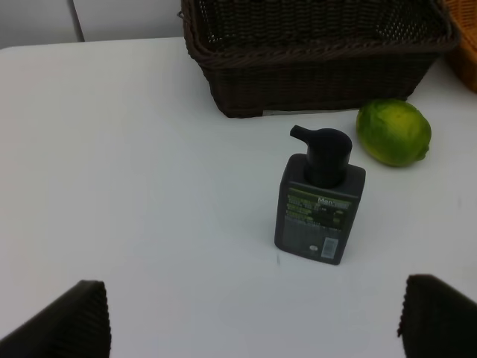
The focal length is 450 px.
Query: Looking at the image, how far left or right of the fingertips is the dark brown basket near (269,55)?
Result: 0.026m to the right
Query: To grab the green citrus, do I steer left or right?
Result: right
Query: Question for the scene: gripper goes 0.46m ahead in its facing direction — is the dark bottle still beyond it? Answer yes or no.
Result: no
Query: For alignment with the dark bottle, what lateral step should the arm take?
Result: 0.059m to the right
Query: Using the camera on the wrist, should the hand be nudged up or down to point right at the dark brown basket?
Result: up
